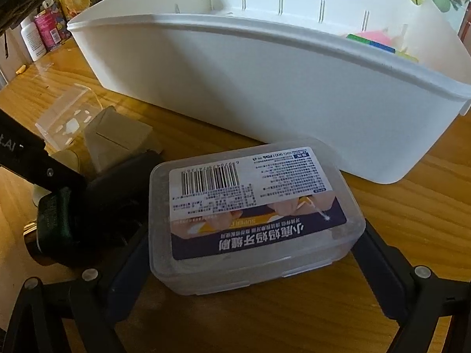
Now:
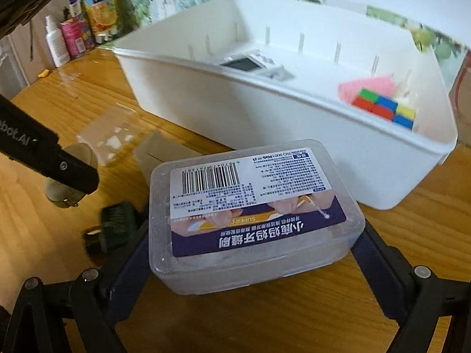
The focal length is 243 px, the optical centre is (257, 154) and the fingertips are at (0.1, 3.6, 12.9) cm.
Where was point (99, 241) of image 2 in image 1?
[36, 238]
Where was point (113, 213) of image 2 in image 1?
[47, 204]
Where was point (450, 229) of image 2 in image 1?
[466, 205]
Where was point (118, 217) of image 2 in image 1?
[52, 208]
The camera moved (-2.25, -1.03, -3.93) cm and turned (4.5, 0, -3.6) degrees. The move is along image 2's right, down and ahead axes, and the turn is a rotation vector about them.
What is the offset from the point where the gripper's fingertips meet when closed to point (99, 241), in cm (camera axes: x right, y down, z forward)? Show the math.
Match in image 1: (36, 238)
Lens distortion: too large to triangulate
Depth by eye: about 11.8 cm
Right of the camera: about -9.6 cm
Down from the camera: about 5.3 cm
Offset = (right, down, depth) - fingertips = (-9.6, 5.3, 11.8) - (0.1, 3.6, 12.9) = (-9.7, 1.7, -1.1) cm
If I closed now, would that point be between the fingertips? no
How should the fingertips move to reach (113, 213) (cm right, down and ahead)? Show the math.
Match in image 1: (47, 204)
Lens distortion: too large to triangulate
Depth by eye: about 12.5 cm
Right of the camera: about -8.7 cm
Down from the camera: about 3.6 cm
Offset = (right, down, depth) - fingertips = (-8.7, 3.6, 12.5) - (0.1, 3.6, 12.9) = (-8.8, 0.0, -0.4) cm
If I closed now, would that point be between the fingertips? no
